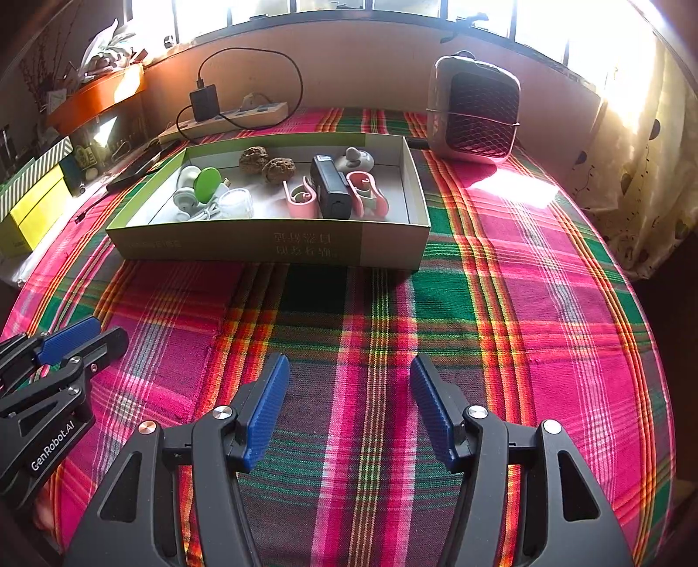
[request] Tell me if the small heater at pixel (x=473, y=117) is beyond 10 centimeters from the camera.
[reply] Yes
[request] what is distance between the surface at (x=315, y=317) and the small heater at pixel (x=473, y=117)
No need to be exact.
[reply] ~27 centimeters
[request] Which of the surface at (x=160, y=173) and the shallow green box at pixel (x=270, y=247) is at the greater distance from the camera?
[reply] The surface at (x=160, y=173)
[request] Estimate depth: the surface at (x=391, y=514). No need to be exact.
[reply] ~8 centimeters
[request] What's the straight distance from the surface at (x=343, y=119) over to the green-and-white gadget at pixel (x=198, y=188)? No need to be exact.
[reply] ~30 centimeters
